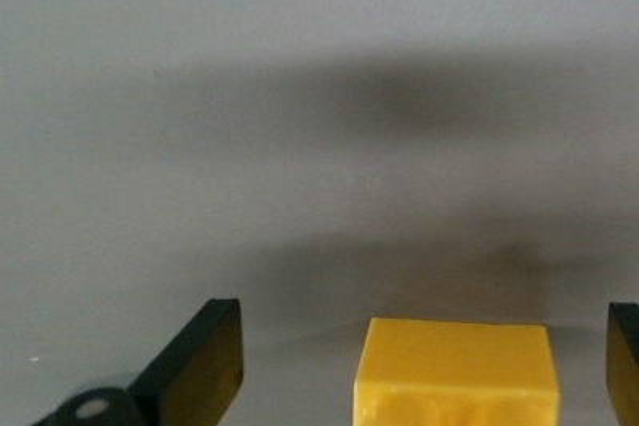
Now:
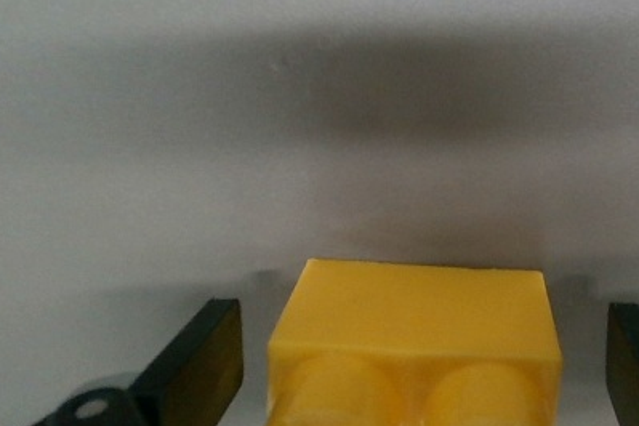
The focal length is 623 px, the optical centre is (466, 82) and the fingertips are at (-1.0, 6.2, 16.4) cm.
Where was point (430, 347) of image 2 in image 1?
[464, 384]
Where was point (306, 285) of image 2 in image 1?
[374, 337]
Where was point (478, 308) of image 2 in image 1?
[498, 355]
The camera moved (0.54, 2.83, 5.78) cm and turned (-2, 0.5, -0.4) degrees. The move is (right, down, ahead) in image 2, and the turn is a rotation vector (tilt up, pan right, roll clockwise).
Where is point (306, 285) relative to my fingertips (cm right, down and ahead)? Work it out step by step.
In image 1: (374, 337)
Lens distortion: small
Without the rotation = (374, 337) rotated by (2, -0.5, 0.4) degrees = (368, 312)
Shift in x = 368 - 306 = 62 px
Pixels from centre = 368 - 466 = -98 px
Depth = (focal length * move right - pixels from centre * move ahead) / shift = (623 * 0.54 - (-98) * 5.78) / 62 = (336.42 - (-566.44)) / 62 = 902.86 / 62 = 14.6 cm
Right of the camera = (x - centre x) * depth / focal length = (306 - 466) * 14.6 / 623 = -3.7 cm
Down from the camera = (y - centre y) * depth / focal length = (285 - 82) * 14.6 / 623 = 4.8 cm
From the fingertips = (right, down, depth) - fingertips = (-3.7, 4.8, 14.6) - (-1.0, 6.2, 16.4) = (-2.7, -1.4, -1.8) cm
Between the fingers? maybe
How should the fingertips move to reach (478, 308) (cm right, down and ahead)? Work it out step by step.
In image 1: (498, 355)
Lens distortion: small, but the point shifts too little to triangulate reliably
Depth by eye ~ 14.5 cm
Right of the camera = (x - centre x) * depth / focal length = (478 - 466) * 14.5 / 623 = 0.3 cm
Down from the camera = (y - centre y) * depth / focal length = (308 - 82) * 14.5 / 623 = 5.3 cm
From the fingertips = (right, down, depth) - fingertips = (0.3, 5.3, 14.5) - (-1.0, 6.2, 16.4) = (1.3, -0.9, -1.9) cm
Between the fingers? maybe
